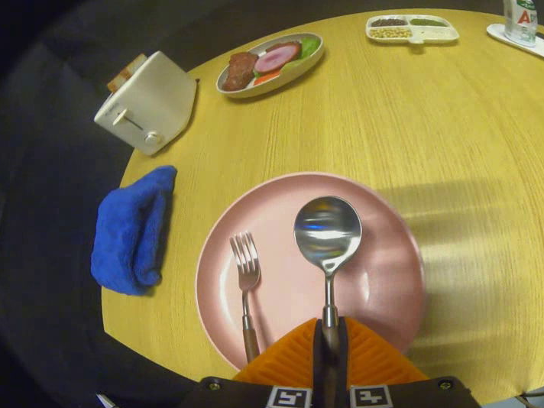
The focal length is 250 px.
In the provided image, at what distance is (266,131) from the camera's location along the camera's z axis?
366 millimetres

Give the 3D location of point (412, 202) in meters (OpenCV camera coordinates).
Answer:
(0.138, -0.004, 0.220)

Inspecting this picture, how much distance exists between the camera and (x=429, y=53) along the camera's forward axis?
28.3 cm

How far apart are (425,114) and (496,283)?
236 millimetres

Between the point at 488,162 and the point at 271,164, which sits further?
the point at 271,164

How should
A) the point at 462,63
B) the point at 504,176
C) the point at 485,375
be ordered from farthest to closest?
1. the point at 462,63
2. the point at 504,176
3. the point at 485,375

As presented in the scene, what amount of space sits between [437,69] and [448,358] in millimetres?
429

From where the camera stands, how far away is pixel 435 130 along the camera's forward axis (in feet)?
0.77

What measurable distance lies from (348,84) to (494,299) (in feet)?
1.24

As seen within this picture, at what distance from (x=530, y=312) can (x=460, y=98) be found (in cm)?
30.1

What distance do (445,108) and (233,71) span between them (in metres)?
0.36

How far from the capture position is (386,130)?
26.9cm

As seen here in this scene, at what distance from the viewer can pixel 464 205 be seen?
0.619 feet

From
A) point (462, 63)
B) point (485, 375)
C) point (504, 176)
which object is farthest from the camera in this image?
point (462, 63)

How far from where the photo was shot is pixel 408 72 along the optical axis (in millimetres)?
288

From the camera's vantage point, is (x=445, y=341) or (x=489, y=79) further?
(x=489, y=79)

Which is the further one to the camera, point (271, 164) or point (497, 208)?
point (271, 164)

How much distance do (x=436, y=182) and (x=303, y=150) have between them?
17.2cm

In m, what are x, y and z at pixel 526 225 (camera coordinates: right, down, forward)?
(0.233, 0.017, 0.142)

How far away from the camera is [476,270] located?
0.16 meters

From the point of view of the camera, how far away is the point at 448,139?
22.1 centimetres

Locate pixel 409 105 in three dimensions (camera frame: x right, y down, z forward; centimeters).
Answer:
(16.7, -15.1, 26.4)

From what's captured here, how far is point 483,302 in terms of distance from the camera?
14.5cm
